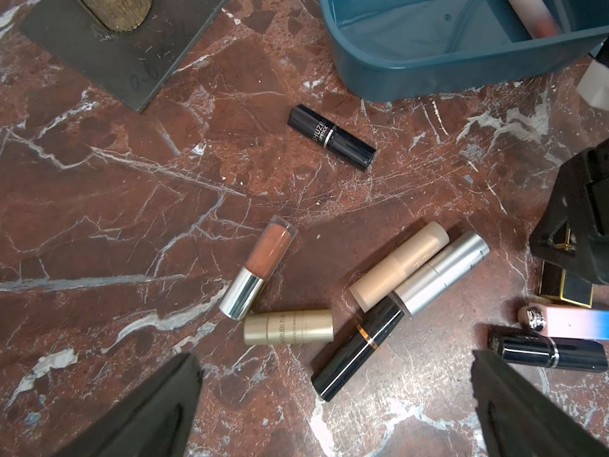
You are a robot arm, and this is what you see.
In which lateral direction, left or right, does the pink-and-blue lipstick at pixel [588, 326] sit relative to the gripper?
Answer:
Right.
Tell me how much farther the gripper must advance to line up with the pink-and-blue lipstick at pixel [588, 326]. Measure in centimetres.
Answer:
About 8.0 cm.
